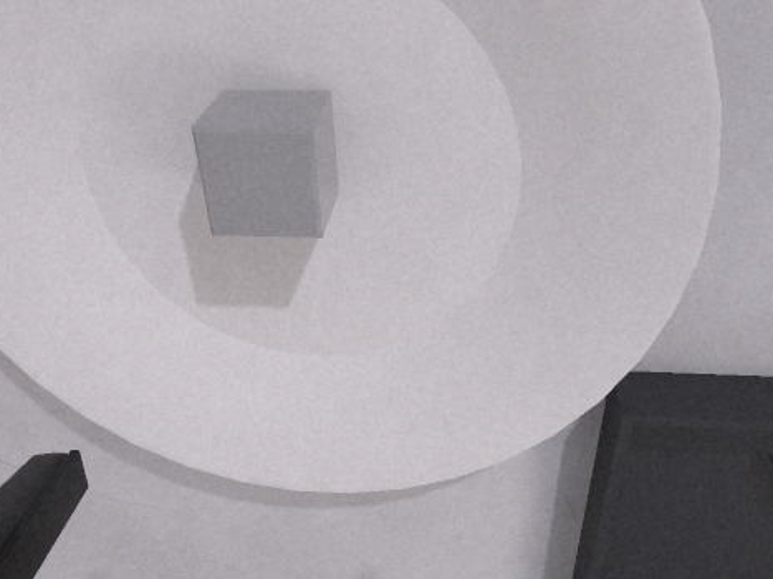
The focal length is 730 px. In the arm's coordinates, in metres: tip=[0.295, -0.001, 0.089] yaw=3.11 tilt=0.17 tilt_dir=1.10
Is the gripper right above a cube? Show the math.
Cube: at (268, 162)
Where the gripper would land: (443, 141)
Gap right in the picture ≈ -0.044 m
Gap up in the picture ≈ 0.007 m, after correcting for the viewing angle (in raw pixels, the point is below the landing spot)
Picture right, in the arm's axes = (cos(yaw), sin(yaw)) = (cos(3.11), sin(3.11)) = (-1.000, 0.032)
Picture up, in the arm's axes = (-sin(yaw), cos(yaw)) = (-0.032, -1.000)
Move = gap right · picture right + gap up · picture up = -0.044 · (-1.000, 0.032) + 0.007 · (-0.032, -1.000) = (0.044, -0.008) m
Goal = tip + move = (0.295, -0.001) + (0.044, -0.008) = (0.339, -0.009) m
Distance to move = √(0.044² + (-0.008)²) = 0.045 m
Lined up (within 0.02 m)? 0.045 ≥ 0.02, so no
